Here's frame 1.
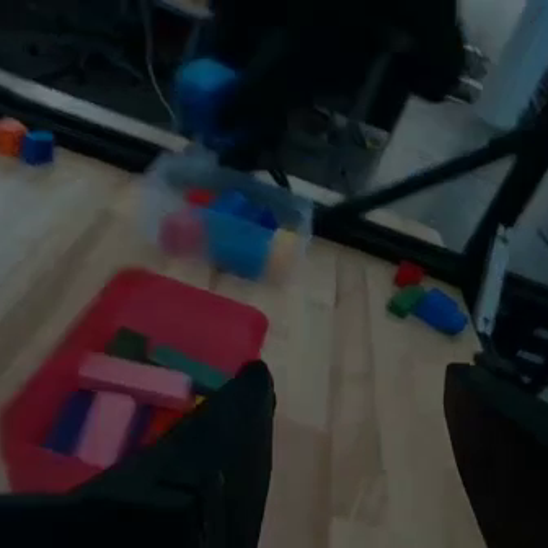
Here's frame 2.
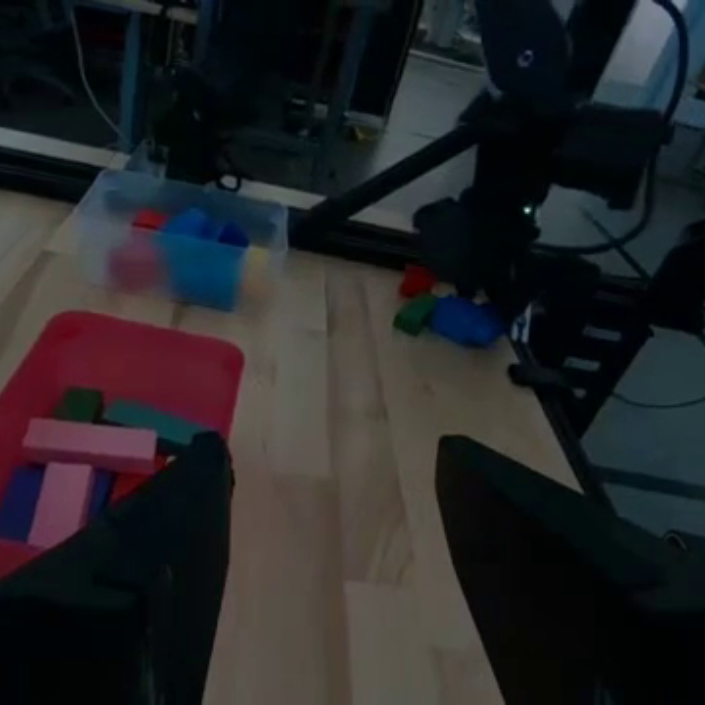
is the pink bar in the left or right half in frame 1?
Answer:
left
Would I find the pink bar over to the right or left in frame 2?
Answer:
left
